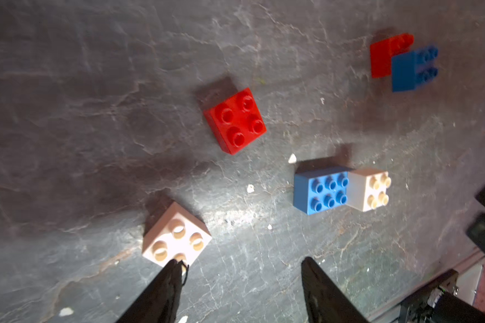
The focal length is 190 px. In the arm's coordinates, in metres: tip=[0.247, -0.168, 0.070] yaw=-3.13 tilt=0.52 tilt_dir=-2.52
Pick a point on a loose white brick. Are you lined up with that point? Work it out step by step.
Loose white brick: at (177, 234)
Where the gripper would land: (209, 217)
Gap right in the picture ≈ -0.026 m
Gap up in the picture ≈ 0.003 m
Picture right, in the arm's axes = (cos(yaw), sin(yaw)) = (cos(-3.13), sin(-3.13)) = (-1.000, -0.012)
Picture up, in the arm's axes = (-sin(yaw), cos(yaw)) = (0.012, -1.000)
Move = gap right * picture right + gap up * picture up = -0.026 * (-1.000, -0.012) + 0.003 * (0.012, -1.000) = (0.026, -0.003) m
Goal = tip + move = (0.247, -0.168) + (0.026, -0.003) = (0.273, -0.171) m
Length of the move = sqrt(0.026^2 + (-0.003)^2) = 0.026 m
Lined up (within 0.02 m)? 0.026 >= 0.02, so no
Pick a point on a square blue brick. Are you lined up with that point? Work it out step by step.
Square blue brick: at (411, 69)
Where the gripper would land: (209, 217)
Gap right in the picture ≈ 0.180 m
Gap up in the picture ≈ 0.114 m
Picture right, in the arm's axes = (cos(yaw), sin(yaw)) = (cos(-3.13), sin(-3.13)) = (-1.000, -0.012)
Picture up, in the arm's axes = (-sin(yaw), cos(yaw)) = (0.012, -1.000)
Move = gap right * picture right + gap up * picture up = 0.180 * (-1.000, -0.012) + 0.114 * (0.012, -1.000) = (-0.179, -0.116) m
Goal = tip + move = (0.247, -0.168) + (-0.179, -0.116) = (0.068, -0.284) m
Length of the move = sqrt((-0.179)^2 + (-0.116)^2) = 0.213 m
Lined up (within 0.02 m)? 0.213 >= 0.02, so no
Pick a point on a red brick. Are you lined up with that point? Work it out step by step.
Red brick: at (235, 120)
Where the gripper would land: (209, 217)
Gap right in the picture ≈ 0.015 m
Gap up in the picture ≈ 0.070 m
Picture right, in the arm's axes = (cos(yaw), sin(yaw)) = (cos(-3.13), sin(-3.13)) = (-1.000, -0.012)
Picture up, in the arm's axes = (-sin(yaw), cos(yaw)) = (0.012, -1.000)
Move = gap right * picture right + gap up * picture up = 0.015 * (-1.000, -0.012) + 0.070 * (0.012, -1.000) = (-0.014, -0.070) m
Goal = tip + move = (0.247, -0.168) + (-0.014, -0.070) = (0.233, -0.238) m
Length of the move = sqrt((-0.014)^2 + (-0.070)^2) = 0.071 m
Lined up (within 0.02 m)? 0.071 >= 0.02, so no
